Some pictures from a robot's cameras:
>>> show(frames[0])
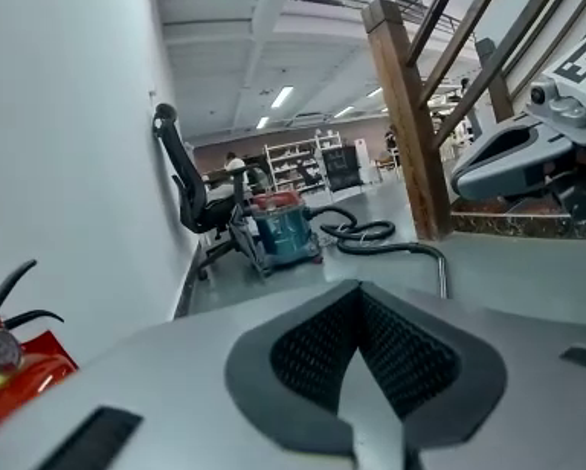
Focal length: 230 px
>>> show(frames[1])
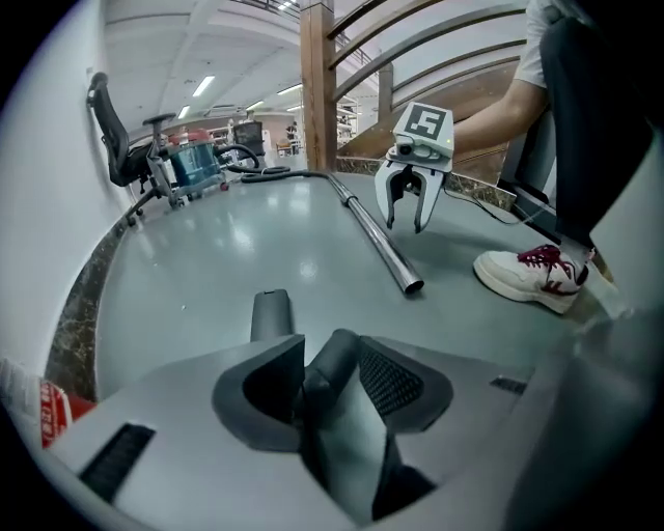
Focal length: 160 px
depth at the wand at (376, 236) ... 0.31 m
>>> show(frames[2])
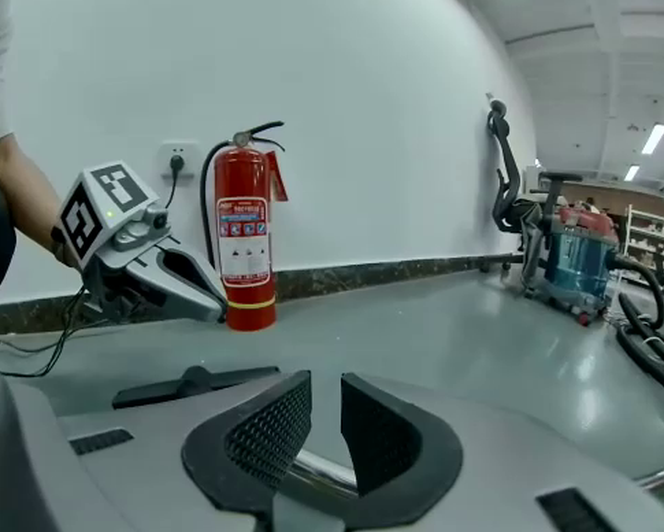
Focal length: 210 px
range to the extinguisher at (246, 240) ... 0.42 m
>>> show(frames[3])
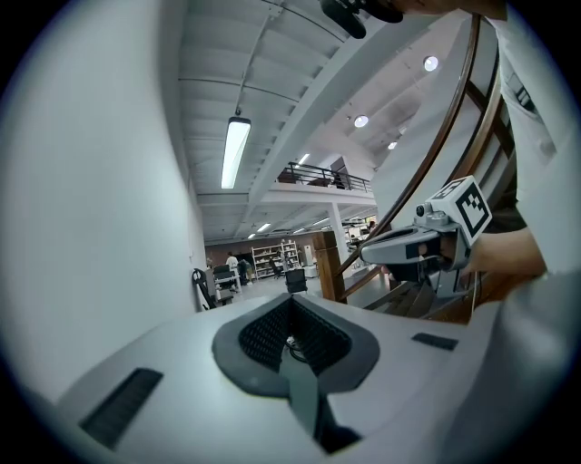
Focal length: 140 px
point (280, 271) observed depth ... 6.16 m
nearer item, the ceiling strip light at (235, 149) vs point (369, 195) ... The ceiling strip light at (235, 149)
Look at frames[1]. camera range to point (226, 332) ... 0.18 m
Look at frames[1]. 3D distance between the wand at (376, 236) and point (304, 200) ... 0.37 m
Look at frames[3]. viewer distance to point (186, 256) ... 1.35 m
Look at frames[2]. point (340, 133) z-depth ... 0.63 m
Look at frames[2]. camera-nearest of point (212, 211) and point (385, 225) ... Point (212, 211)
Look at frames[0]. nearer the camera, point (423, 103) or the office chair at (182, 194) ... Point (423, 103)
